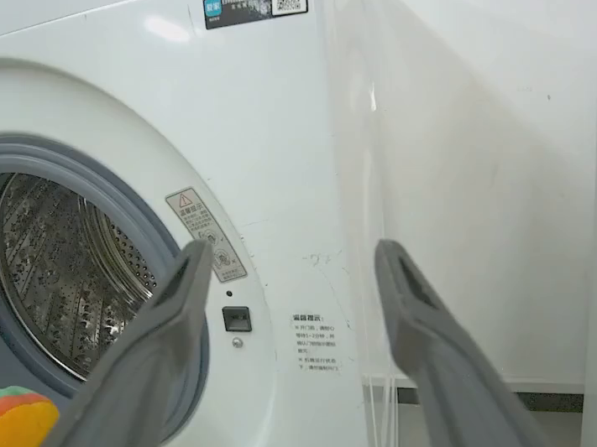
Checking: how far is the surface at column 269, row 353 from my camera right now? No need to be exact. That's 34 cm.
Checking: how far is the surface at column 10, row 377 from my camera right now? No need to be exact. That's 47 cm.
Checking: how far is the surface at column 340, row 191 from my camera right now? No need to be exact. That's 27 cm.
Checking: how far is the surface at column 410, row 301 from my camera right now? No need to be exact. That's 9 cm.
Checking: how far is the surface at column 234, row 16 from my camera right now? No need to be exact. That's 26 cm.
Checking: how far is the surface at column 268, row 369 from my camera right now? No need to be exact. That's 34 cm.
